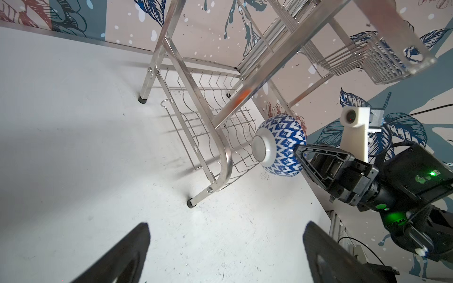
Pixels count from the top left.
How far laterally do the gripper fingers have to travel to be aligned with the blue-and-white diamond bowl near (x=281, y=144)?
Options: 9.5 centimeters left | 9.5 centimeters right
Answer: 9.5 centimeters right
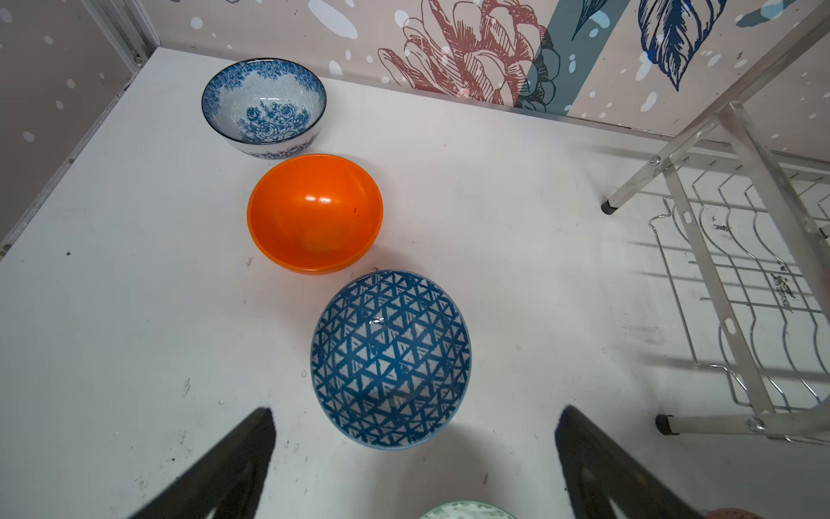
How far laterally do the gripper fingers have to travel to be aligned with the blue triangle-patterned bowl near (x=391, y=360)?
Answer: 1.7 centimeters left
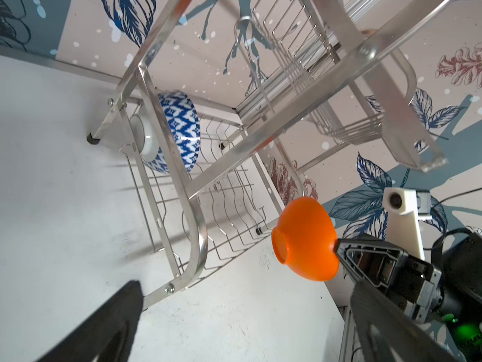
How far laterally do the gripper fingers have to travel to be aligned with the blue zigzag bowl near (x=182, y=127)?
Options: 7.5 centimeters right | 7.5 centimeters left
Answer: 7.5 centimeters left
